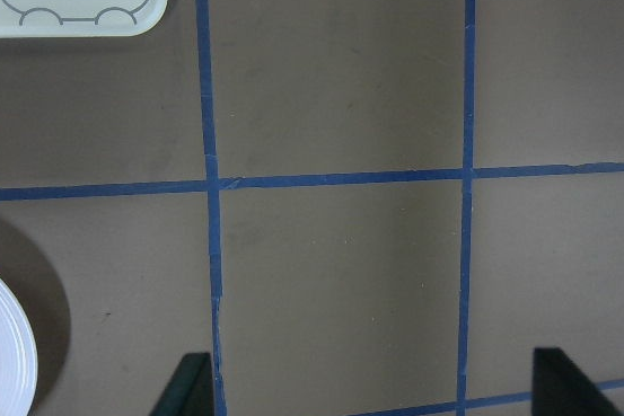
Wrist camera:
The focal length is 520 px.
Query: Where's the round plate seen at column 0, row 338 relative to the claw, left or right?
Result: left
Query: How far to go forward till I'm level with the round plate seen at column 0, row 338, in metres? Just the number.
Result: 0.247
